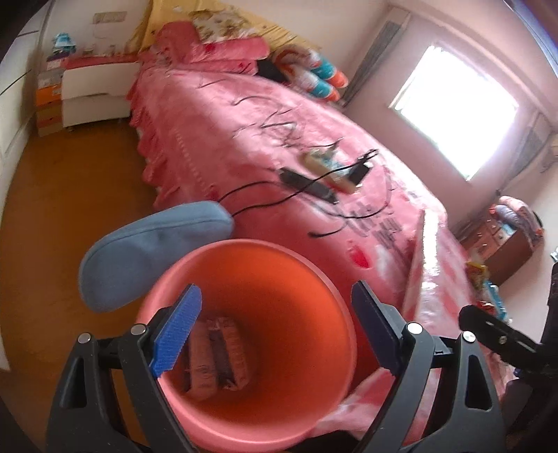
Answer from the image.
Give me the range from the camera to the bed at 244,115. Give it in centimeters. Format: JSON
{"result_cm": 61.4}
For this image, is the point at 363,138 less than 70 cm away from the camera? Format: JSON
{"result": false}
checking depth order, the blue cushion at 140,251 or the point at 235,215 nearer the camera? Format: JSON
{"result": "blue cushion at 140,251"}
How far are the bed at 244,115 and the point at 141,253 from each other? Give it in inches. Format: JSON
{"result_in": 22.0}
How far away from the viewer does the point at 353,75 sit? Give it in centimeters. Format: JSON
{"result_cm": 227.4}
